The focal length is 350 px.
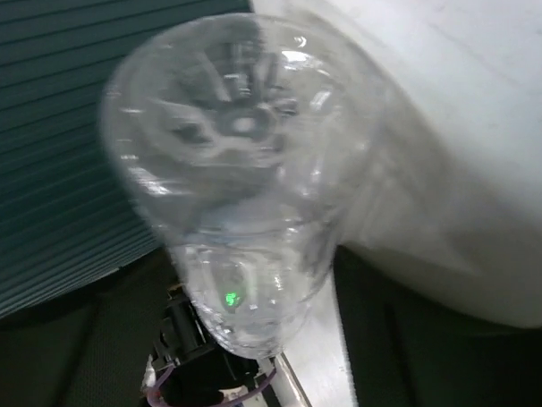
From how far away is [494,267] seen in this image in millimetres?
73

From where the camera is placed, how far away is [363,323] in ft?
0.306

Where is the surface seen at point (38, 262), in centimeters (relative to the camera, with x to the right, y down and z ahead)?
(-8.9, 2.2, 13.1)

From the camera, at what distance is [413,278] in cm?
10.2

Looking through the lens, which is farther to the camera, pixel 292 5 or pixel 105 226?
pixel 105 226

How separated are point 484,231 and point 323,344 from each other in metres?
0.184

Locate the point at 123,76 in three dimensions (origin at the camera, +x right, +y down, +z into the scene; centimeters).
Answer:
(-4.8, -4.1, 11.3)

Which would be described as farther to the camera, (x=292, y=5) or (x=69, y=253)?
(x=69, y=253)

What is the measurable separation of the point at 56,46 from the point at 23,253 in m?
0.073

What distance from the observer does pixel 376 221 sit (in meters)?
0.108

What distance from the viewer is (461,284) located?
0.085 meters

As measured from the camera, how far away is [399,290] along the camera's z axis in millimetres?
93

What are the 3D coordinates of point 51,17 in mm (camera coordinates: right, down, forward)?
(-65, -55, 103)

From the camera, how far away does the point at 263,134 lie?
10.4cm

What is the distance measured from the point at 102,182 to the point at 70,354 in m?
0.075

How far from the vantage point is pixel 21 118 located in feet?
0.351

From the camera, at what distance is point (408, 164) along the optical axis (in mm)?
85

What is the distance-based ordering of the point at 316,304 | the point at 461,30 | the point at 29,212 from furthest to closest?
the point at 316,304, the point at 29,212, the point at 461,30

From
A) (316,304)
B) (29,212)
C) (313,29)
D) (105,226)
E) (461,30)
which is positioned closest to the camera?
(461,30)

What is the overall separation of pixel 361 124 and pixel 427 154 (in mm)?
22

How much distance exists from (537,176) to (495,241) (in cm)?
1.7

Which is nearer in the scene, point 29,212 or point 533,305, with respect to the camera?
point 533,305

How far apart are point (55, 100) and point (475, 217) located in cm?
12.3
